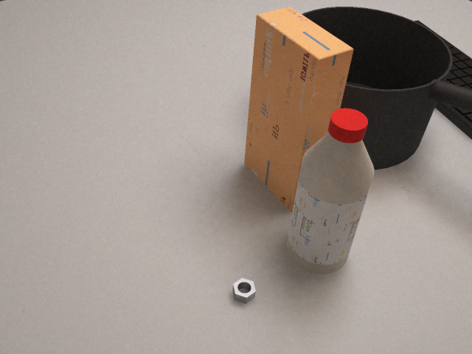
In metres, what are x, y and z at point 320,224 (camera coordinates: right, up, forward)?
(0.075, -0.042, 0.464)

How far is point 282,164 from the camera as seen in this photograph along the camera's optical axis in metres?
0.549

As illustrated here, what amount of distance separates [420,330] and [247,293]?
0.160 meters

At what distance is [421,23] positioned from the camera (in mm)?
893

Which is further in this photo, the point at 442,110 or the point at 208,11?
the point at 208,11

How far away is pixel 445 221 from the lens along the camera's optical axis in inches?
22.45

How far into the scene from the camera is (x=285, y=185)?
0.559 metres

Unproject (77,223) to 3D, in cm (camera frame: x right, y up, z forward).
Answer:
(-16.5, -4.9, 54.1)

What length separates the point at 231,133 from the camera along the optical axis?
0.664m

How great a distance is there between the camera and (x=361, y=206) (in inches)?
18.08

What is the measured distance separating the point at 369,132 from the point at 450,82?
0.246m

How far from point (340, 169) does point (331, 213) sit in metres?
0.044

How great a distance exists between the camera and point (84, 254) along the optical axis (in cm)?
51.2

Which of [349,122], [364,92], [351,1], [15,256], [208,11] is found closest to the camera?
[349,122]

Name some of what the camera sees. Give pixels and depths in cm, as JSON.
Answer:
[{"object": "bottle", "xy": [330, 195], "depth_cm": 43.7}]

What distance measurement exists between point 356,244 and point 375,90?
6.38 inches

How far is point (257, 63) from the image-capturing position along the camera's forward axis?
524mm

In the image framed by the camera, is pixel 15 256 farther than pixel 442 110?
No
